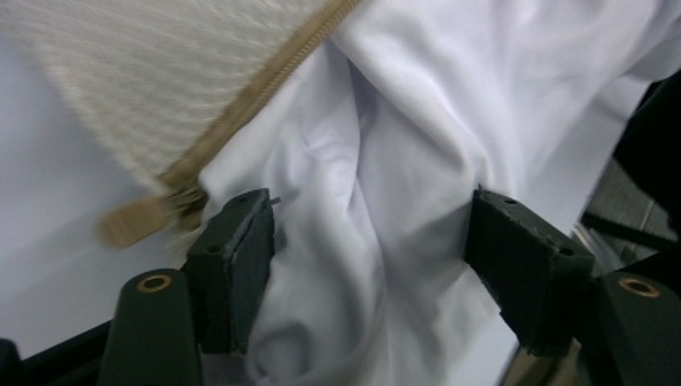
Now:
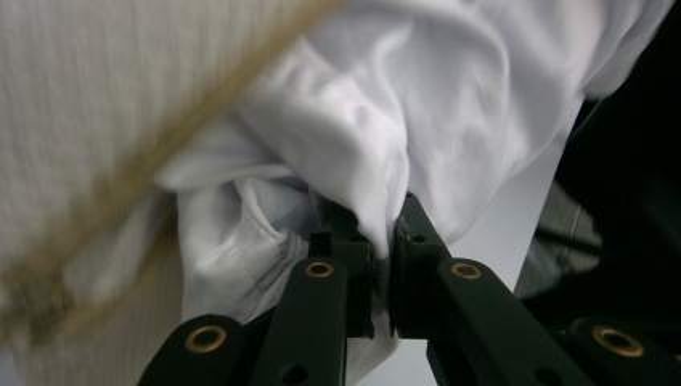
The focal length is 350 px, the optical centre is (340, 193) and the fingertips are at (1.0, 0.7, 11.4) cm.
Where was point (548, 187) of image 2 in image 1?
[603, 164]
